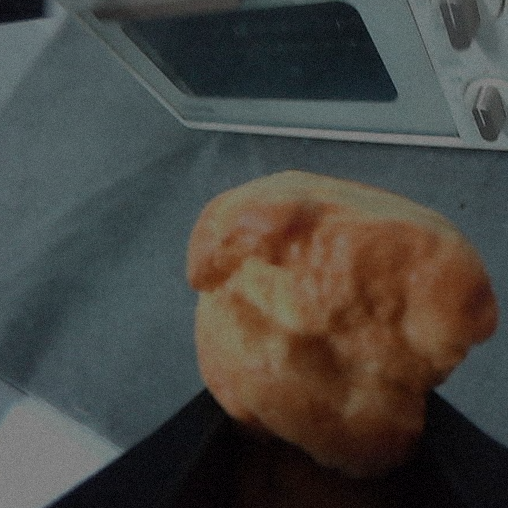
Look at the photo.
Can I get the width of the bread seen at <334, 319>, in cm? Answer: 4.7
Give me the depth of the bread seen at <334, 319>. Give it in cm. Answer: 7.7
